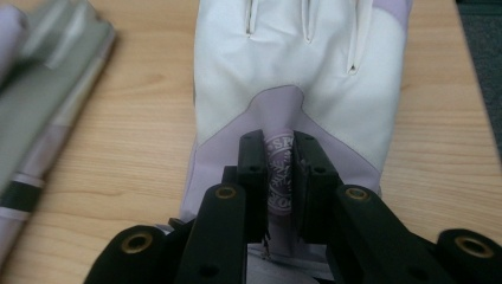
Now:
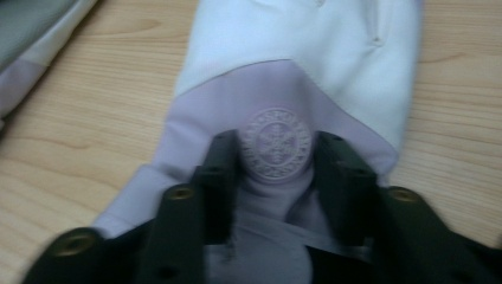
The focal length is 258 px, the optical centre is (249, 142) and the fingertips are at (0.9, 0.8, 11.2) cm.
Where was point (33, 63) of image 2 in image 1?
[62, 126]
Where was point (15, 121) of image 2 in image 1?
[51, 178]
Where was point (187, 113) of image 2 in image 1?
[215, 153]
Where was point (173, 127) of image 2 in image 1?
[201, 167]
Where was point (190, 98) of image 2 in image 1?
[218, 139]
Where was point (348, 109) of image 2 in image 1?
[332, 131]
